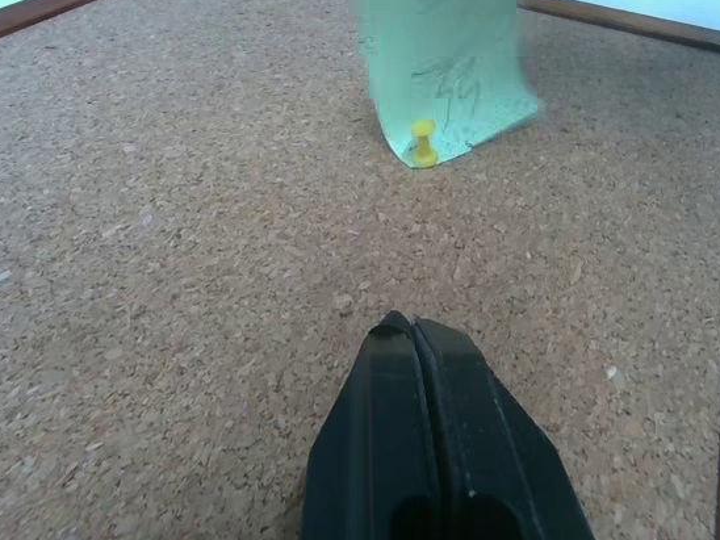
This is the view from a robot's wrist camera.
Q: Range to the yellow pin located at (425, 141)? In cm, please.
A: 15.1 centimeters
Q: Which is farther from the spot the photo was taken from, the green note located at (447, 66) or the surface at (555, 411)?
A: The green note located at (447, 66)
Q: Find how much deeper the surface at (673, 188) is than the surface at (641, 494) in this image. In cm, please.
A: 6.1 centimeters
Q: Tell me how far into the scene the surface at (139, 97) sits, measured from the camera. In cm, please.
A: 17.2 centimeters
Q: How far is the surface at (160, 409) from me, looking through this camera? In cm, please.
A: 9.5 centimeters
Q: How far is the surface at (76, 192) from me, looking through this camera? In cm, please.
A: 13.8 centimeters
